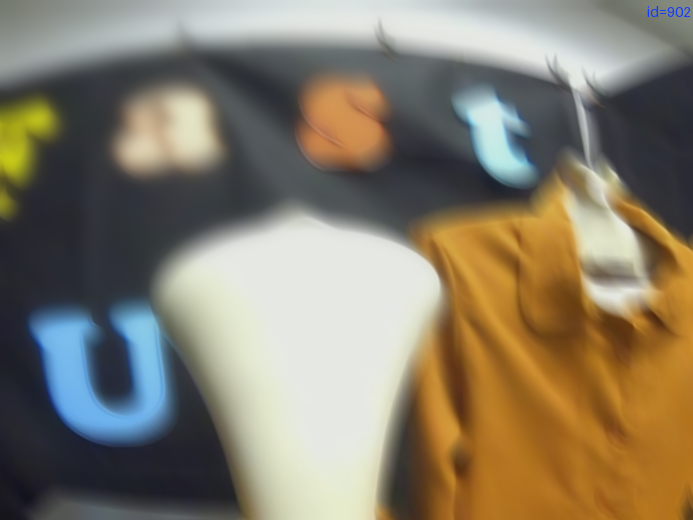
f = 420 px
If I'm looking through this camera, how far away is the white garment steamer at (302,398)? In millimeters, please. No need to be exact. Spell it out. one hundred one millimetres
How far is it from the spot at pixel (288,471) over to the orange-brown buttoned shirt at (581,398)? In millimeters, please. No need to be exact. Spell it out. three hundred fifty-six millimetres
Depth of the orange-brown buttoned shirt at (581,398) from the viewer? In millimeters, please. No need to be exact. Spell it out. three hundred forty-two millimetres
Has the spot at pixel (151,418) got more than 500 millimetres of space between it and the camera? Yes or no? yes
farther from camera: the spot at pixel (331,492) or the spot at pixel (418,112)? the spot at pixel (418,112)
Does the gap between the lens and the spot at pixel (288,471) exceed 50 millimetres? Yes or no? yes
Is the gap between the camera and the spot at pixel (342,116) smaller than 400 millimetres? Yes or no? no
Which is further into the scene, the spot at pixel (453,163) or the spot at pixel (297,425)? the spot at pixel (453,163)
